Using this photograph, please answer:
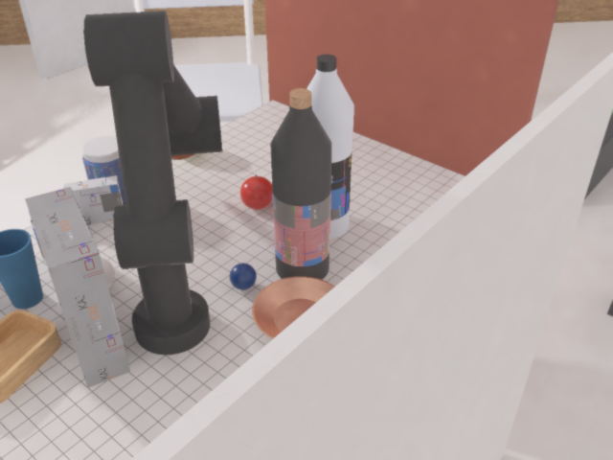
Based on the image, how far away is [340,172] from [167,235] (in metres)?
0.34

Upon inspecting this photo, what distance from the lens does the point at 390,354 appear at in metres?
0.69

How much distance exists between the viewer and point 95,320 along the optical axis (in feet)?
2.66

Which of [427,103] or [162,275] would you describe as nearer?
[162,275]

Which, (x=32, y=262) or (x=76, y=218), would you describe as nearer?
(x=76, y=218)

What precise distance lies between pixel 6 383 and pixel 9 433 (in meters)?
0.07

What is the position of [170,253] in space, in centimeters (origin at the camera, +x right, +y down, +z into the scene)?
(-17.1, 3.0, 81.6)

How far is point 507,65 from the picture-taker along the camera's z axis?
110.5 centimetres

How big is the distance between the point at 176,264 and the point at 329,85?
353 millimetres

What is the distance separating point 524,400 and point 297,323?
1431 millimetres

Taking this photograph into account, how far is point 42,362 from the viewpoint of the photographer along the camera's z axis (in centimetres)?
90.0

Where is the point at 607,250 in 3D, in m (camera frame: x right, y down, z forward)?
(1.062, 0.073, 2.278)

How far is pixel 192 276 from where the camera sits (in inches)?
41.16

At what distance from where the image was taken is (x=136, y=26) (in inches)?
29.05

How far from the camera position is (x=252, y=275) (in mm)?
999

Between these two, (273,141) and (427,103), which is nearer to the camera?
(273,141)

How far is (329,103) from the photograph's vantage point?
3.190ft
